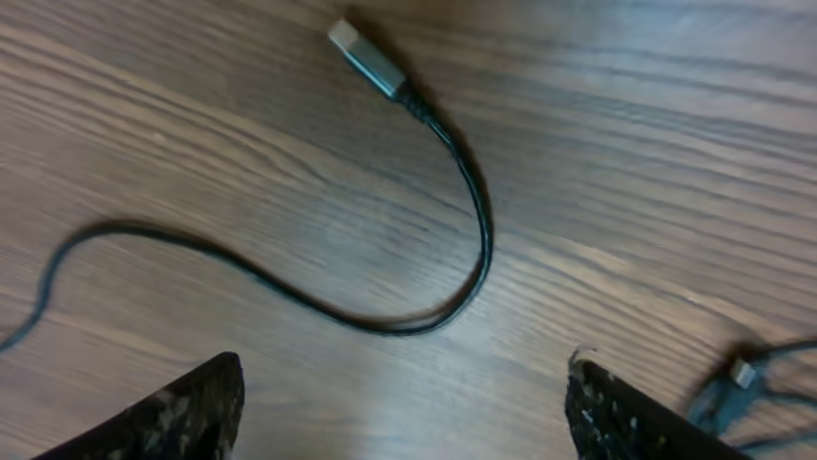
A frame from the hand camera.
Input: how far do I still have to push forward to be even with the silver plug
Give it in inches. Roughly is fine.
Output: 3 in
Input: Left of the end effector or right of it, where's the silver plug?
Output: left
